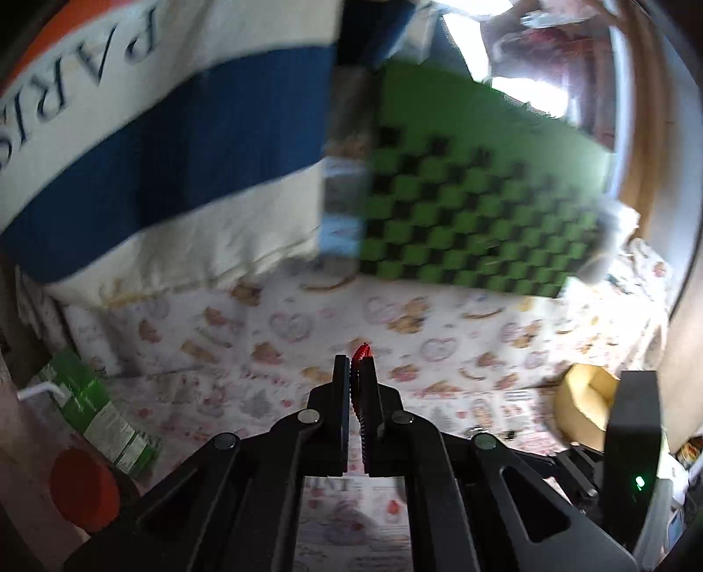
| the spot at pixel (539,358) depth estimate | 245 mm |
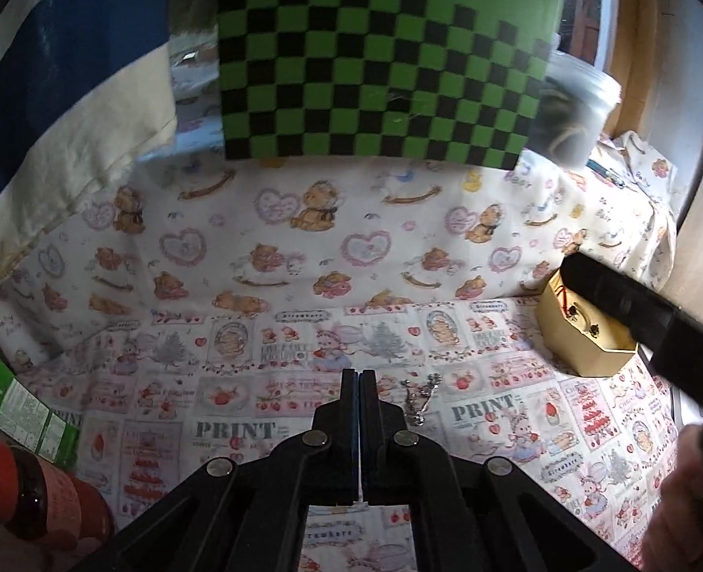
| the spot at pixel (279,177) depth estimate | 169 mm |
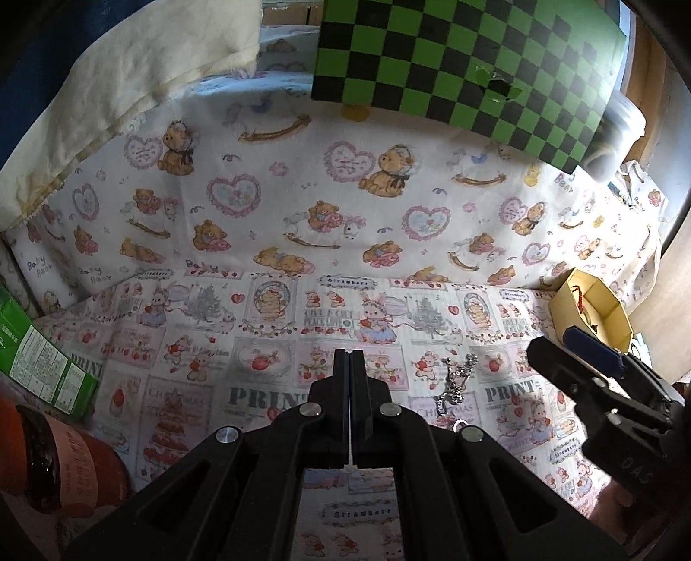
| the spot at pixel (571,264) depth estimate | 222 mm |
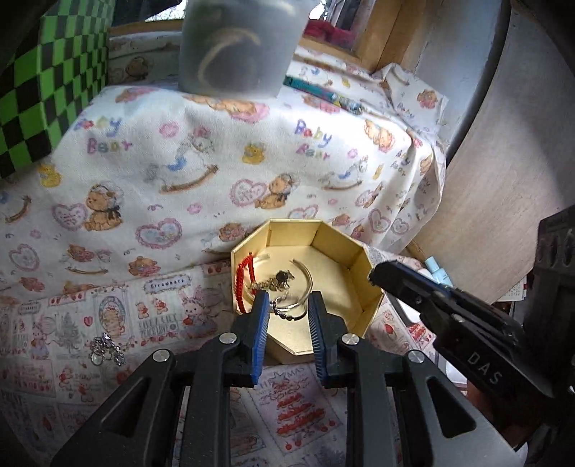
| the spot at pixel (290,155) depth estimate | 144 mm |
